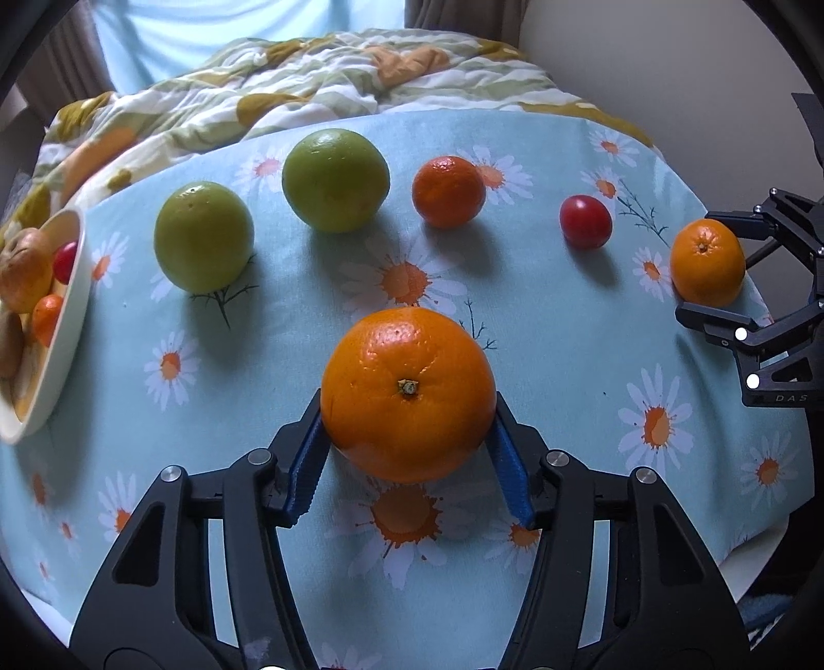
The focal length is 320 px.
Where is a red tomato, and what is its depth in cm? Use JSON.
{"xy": [585, 217], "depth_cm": 14.8}
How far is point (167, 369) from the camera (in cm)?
12.6
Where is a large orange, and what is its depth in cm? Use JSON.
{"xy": [407, 387], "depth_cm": 8.4}
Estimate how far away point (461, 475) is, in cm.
11.5
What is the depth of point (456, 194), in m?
0.143
